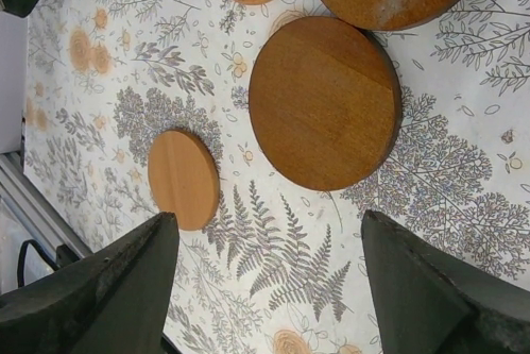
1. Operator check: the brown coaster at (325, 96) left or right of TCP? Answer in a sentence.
Measured against the claw, the brown coaster at (325, 96) lies right.
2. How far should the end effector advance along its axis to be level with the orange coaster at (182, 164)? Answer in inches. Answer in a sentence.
In the pointing direction, the distance still to close between the jaws and the orange coaster at (182, 164) is 6.7 inches.
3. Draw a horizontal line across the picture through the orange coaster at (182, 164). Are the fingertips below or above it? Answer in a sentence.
The fingertips appear below the orange coaster at (182, 164) in the picture.
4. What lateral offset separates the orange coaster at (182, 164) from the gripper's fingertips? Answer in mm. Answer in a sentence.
For the fingers to line up with the orange coaster at (182, 164), the hand should shift 76 millimetres to the left.
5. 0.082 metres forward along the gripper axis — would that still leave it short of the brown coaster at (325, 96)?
Yes.
